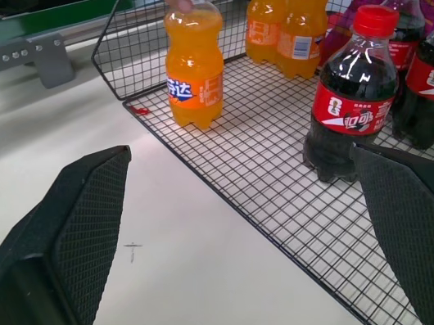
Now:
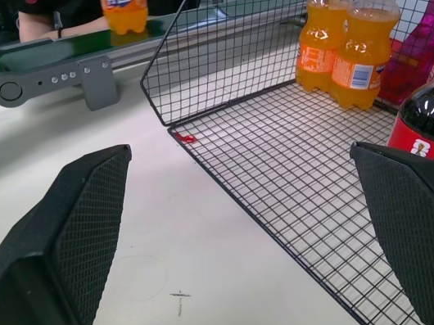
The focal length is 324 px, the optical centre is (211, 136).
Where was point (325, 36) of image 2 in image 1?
[270, 10]
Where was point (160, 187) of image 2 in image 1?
hidden
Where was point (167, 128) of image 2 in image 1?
[122, 102]
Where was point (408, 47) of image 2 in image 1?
[343, 19]
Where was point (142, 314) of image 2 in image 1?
hidden
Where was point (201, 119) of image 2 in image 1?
[154, 92]
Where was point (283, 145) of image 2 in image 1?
[232, 114]
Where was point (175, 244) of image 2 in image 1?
[129, 204]
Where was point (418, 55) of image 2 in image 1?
hidden
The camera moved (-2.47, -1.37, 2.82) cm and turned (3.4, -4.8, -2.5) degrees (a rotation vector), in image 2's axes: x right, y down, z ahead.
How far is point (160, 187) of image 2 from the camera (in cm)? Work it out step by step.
Same point in image 1: hidden, so can't triangulate
Depth ≈ 33.3 cm
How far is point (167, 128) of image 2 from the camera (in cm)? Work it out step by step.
Same point in image 1: (122, 102)
Lens distortion: small
With the camera's turn undone = (122, 102) rotated by (-3.4, 4.8, 2.5) degrees = (152, 119)
Disparity in x = 152 - 167 = -15 px
Pixels from centre = 152 - 211 = -59 px
Depth = (focal length · move right - pixels from centre · move ahead) / disparity = (324 · (-2.47) - (-59) · 2.82) / (-15) = (-800.28 - (-166.38)) / (-15) = -633.9 / (-15) = 42.3 cm
